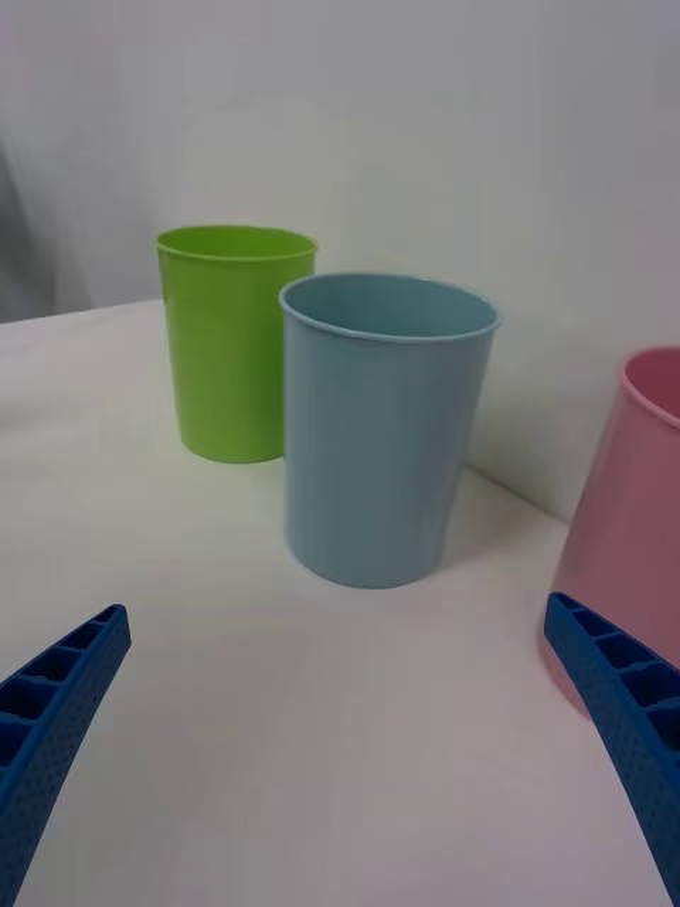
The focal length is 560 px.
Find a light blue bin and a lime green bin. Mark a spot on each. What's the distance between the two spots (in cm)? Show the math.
Light blue bin: pixel (383, 424), depth ~ 38.5 cm
Lime green bin: pixel (225, 339), depth ~ 53.9 cm
Gap across the image ~ 16.6 cm
Depth gap = 53.9 - 38.5 = 15.4 cm
Straight-line distance = sqrt(gap across the image**2 + depth gap**2) = sqrt(16.6**2 + 15.4**2) = 22.6 cm
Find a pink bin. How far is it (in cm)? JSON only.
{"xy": [632, 496], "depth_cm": 30.9}
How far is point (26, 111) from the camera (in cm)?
141.9
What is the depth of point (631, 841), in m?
0.314
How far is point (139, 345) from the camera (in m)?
0.894
